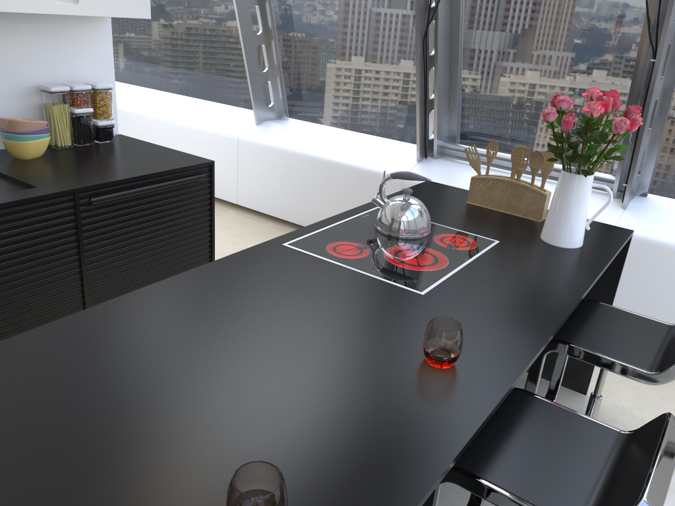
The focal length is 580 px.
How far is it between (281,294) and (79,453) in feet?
2.48

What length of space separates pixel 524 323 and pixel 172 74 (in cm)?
494

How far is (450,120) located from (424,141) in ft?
0.84

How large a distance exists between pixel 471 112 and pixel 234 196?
6.83 ft

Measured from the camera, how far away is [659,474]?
44.6 inches

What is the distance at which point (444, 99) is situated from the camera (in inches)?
155

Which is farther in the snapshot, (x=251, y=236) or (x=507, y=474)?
(x=251, y=236)

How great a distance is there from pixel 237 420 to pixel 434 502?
0.41 metres

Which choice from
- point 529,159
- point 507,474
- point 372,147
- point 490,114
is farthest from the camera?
point 372,147

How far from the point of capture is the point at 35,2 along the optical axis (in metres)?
2.58

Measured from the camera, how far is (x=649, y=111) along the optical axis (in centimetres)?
306

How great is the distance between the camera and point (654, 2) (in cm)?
285

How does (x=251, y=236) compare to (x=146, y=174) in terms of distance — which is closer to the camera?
(x=146, y=174)

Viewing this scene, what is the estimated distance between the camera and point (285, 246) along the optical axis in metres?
2.05

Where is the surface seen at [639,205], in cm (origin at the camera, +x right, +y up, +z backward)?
(176, 27, -340)

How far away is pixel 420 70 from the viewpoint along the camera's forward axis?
3.73 m

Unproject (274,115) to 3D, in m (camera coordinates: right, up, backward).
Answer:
(-0.54, 1.18, -5.01)

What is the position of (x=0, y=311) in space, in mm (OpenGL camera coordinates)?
(-1365, -236, -2366)

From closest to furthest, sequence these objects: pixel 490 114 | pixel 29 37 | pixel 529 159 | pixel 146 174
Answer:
pixel 529 159, pixel 146 174, pixel 29 37, pixel 490 114

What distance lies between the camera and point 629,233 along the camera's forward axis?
8.17ft

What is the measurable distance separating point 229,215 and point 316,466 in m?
3.93

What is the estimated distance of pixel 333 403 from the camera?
1254 millimetres

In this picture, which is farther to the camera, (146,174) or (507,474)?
(146,174)
